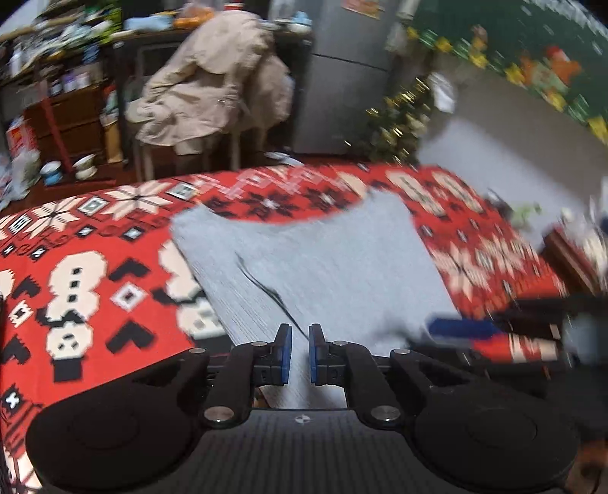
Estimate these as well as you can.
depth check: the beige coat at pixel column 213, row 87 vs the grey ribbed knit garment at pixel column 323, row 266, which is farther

The beige coat sits farther back.

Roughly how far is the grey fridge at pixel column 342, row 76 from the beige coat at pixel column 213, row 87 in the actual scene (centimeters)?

Estimated: 85.7 centimeters.

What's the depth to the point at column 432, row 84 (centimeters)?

Looks like 103.9 centimeters.

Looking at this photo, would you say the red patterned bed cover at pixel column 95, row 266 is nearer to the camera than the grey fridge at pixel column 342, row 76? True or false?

true

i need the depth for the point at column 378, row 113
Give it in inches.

52.4 inches or so.

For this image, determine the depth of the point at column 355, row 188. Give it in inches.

The camera is 16.2 inches from the point at column 355, row 188.

